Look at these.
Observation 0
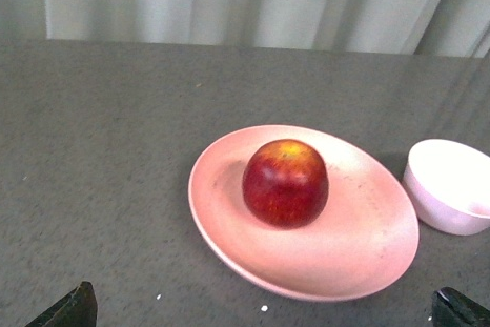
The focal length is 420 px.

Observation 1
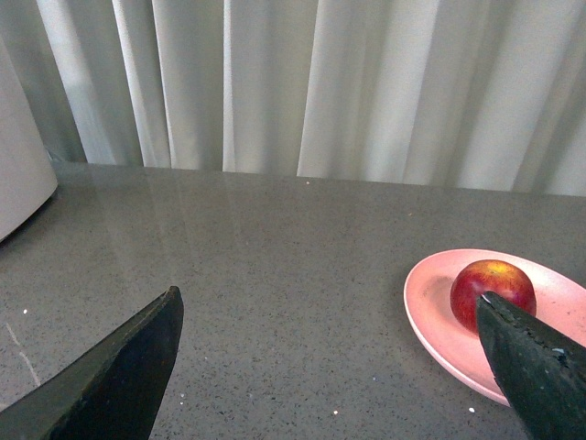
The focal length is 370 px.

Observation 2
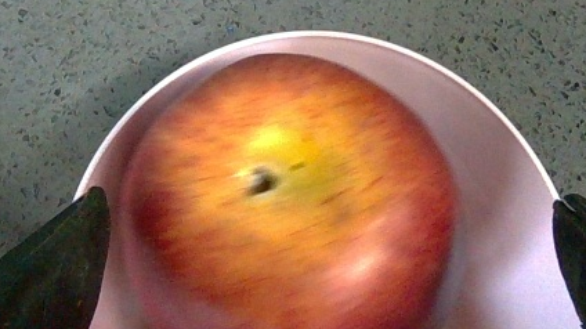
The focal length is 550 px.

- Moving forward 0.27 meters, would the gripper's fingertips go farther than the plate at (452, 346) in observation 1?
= Yes
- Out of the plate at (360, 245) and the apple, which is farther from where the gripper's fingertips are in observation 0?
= plate
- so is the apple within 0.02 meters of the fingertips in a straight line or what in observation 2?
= Yes
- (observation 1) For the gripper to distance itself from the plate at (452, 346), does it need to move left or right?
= left
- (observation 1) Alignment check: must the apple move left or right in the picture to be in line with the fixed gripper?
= left
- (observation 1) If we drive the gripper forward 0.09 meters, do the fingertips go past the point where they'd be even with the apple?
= No
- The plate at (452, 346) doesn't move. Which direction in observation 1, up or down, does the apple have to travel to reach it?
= down
